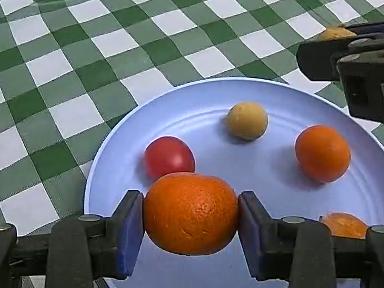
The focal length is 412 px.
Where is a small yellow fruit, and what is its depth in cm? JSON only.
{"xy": [247, 120], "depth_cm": 27.8}
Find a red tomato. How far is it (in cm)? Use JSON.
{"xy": [170, 156], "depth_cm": 24.6}
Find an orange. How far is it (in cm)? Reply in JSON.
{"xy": [192, 213], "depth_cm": 13.1}
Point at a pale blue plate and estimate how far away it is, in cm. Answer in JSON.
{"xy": [116, 141], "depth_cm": 25.5}
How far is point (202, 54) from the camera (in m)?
0.357
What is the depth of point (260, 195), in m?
0.257
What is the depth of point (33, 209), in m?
0.240
